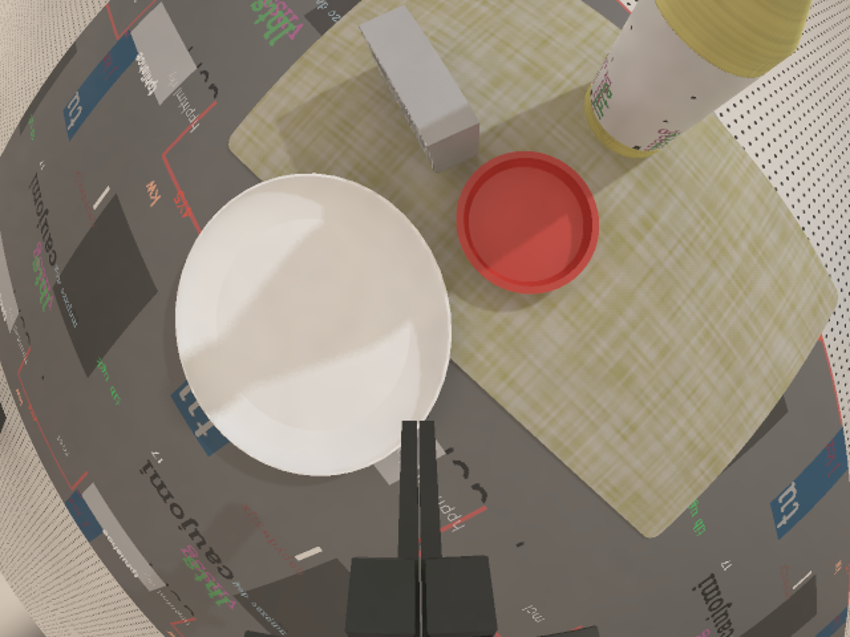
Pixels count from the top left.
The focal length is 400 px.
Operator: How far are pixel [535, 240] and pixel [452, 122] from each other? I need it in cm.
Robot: 8.3 cm
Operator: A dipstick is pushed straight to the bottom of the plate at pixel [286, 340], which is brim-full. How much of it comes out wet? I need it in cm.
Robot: 1.6 cm
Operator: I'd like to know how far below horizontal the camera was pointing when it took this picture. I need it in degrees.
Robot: 82°
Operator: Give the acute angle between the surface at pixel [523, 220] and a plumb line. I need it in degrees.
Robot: 90°
